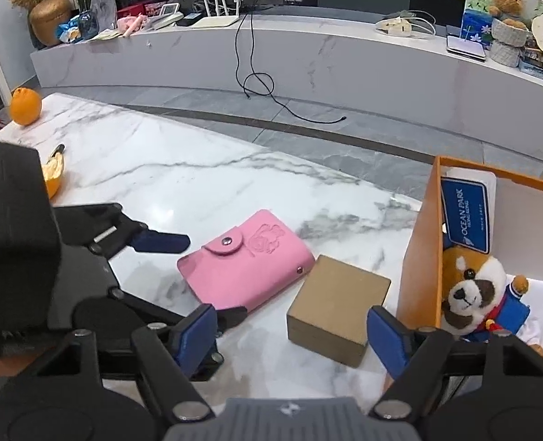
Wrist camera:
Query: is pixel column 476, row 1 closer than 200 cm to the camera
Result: Yep
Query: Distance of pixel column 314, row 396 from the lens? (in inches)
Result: I'd say 8.5 in.
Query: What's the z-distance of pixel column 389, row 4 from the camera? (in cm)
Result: Pixel column 389, row 4 sits about 112.3 cm away.
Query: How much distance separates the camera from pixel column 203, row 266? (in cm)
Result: 28.0 cm or so.
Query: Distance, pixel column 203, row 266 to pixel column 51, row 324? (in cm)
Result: That's roughly 15.6 cm.
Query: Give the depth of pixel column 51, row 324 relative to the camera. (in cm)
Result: Depth: 13.2 cm.
